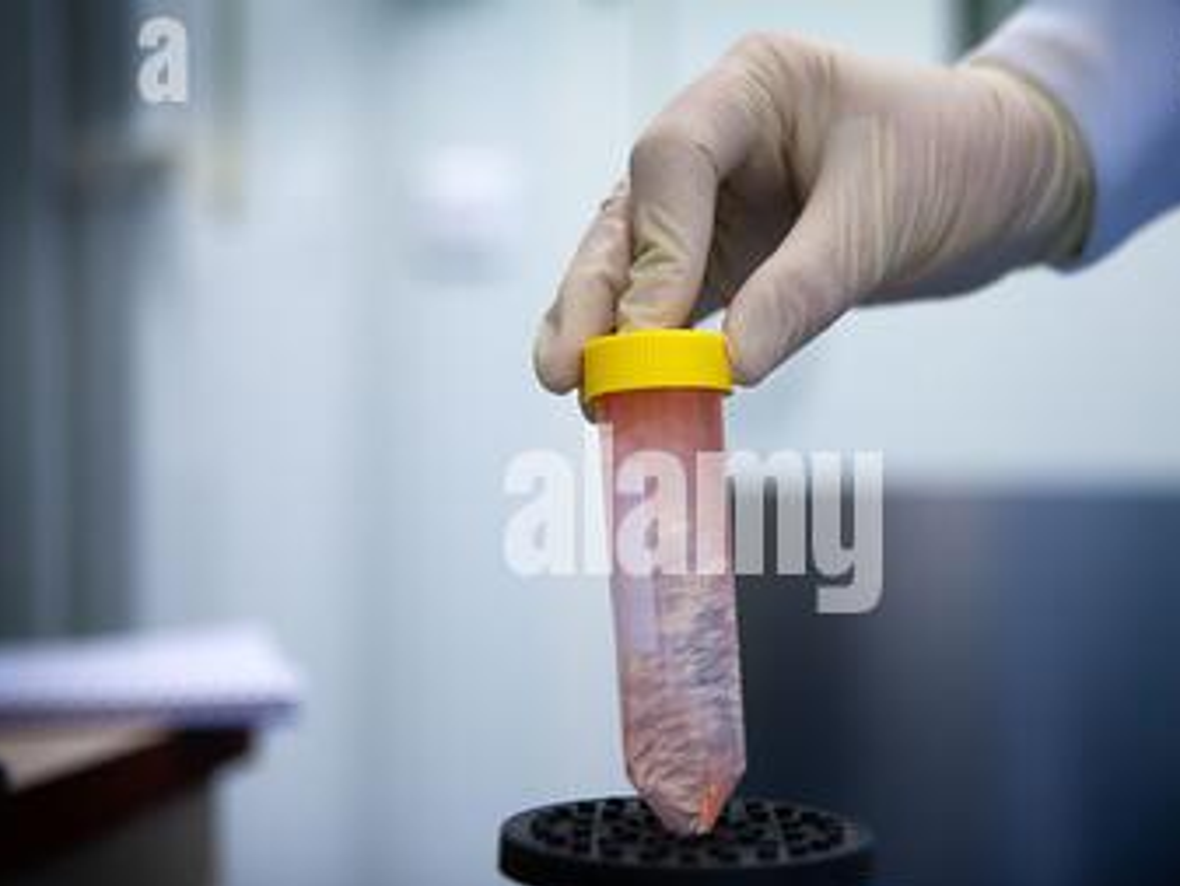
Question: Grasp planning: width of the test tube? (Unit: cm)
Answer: 2.6

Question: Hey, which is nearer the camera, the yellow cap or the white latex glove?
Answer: yellow cap

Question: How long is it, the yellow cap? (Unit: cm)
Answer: 3.2

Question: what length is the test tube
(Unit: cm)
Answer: 11.5

